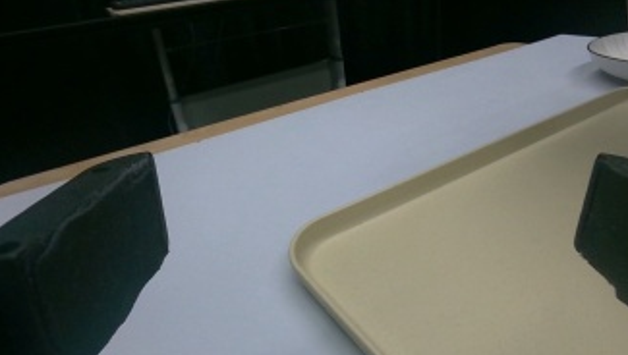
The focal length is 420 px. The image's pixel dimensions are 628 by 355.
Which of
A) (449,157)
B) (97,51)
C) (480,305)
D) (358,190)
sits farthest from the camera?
(97,51)

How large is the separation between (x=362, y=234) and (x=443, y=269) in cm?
5.3

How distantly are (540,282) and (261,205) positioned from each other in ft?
0.582

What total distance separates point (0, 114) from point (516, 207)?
172.1 cm

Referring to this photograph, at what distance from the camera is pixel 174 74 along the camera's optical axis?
62.42 inches

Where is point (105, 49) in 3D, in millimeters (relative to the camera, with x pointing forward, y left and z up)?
(1476, 708, 438)

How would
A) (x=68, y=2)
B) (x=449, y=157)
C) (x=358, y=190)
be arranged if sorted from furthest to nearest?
(x=68, y=2) → (x=449, y=157) → (x=358, y=190)

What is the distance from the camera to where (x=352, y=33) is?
5.648 feet

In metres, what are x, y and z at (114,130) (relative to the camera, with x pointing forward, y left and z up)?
(1.589, 0.728, 0.174)

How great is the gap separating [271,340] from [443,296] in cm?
8.0

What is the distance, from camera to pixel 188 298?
0.707ft

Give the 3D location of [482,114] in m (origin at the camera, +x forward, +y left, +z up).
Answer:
(0.393, -0.162, 0.061)

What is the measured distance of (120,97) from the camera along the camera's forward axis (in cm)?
155.4

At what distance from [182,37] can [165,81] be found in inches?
6.88

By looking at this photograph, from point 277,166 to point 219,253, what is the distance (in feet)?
0.373

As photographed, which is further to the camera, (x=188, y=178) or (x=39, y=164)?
(x=39, y=164)

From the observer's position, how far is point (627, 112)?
0.347 meters

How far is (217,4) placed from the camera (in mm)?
1068

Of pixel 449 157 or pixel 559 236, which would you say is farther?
pixel 449 157

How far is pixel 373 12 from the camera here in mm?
1711

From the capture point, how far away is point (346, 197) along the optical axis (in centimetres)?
28.4

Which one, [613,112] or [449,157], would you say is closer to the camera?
[449,157]

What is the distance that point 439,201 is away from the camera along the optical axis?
26.3 cm
